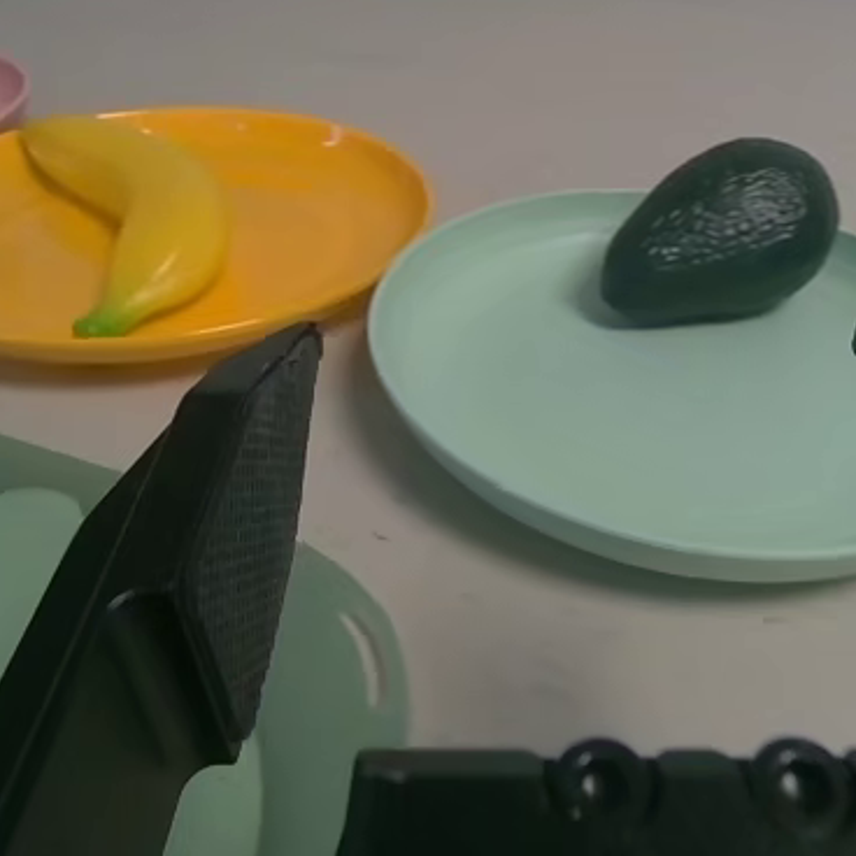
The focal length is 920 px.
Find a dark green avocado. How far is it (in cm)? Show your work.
Pixel: (729, 236)
Edges: (612, 308), (826, 172)
Apparent span = sqrt((826 - 612)^2 + (308 - 172)^2) = 254 px
Real span: about 8.1 cm
Depth = focal length * real span / apparent span = 920 * 8.1 / 254 = 29.3 cm
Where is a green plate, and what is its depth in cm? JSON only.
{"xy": [708, 452], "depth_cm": 25.1}
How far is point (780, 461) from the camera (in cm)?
24.9
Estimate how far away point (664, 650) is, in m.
0.201
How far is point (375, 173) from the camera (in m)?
0.367
